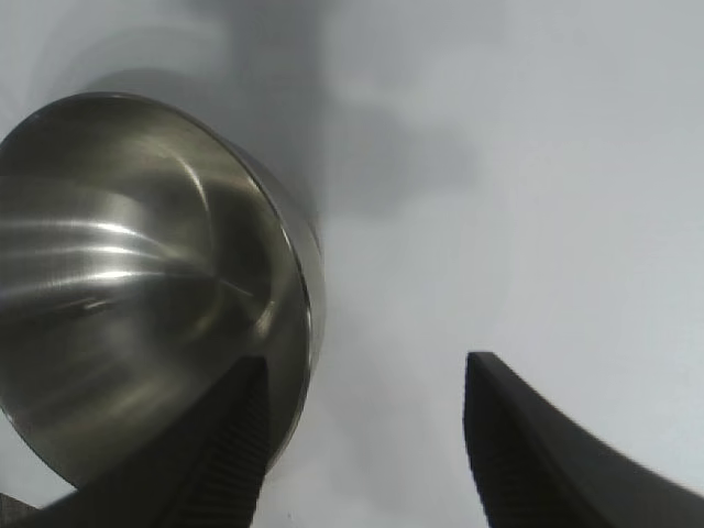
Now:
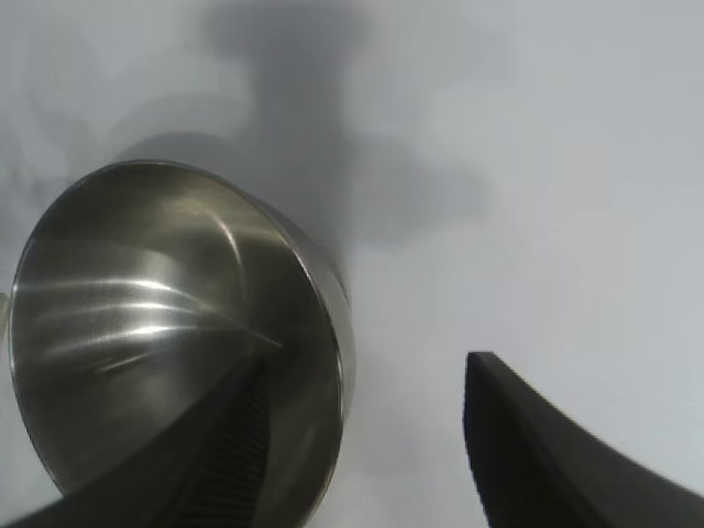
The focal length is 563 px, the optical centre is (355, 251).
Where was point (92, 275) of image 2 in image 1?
[51, 216]
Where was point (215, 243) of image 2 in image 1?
[181, 188]
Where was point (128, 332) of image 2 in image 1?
[90, 276]
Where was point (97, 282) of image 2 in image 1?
[56, 223]
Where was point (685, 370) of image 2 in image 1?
[647, 327]
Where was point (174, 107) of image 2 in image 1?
[138, 40]
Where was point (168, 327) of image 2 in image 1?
[133, 272]
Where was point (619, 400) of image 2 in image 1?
[581, 355]
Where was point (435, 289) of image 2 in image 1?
[407, 242]
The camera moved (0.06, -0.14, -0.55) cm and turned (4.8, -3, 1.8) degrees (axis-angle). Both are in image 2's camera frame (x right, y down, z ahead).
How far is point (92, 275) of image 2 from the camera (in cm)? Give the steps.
In image 1: (51, 216)
Lens distortion: small
With the camera's turn undone = (51, 216) rotated by (-4.8, 3, -1.8) degrees = (88, 272)
Shift in x = 88 - 92 = -4 px, too small to triangulate
Depth: about 32.0 cm
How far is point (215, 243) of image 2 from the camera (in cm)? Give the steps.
In image 1: (181, 188)
Lens distortion: small
With the camera's turn undone = (181, 188) rotated by (-4.8, 3, -1.8) degrees = (213, 241)
Shift in x = 213 - 215 = -2 px, too small to triangulate
Depth: about 35.1 cm
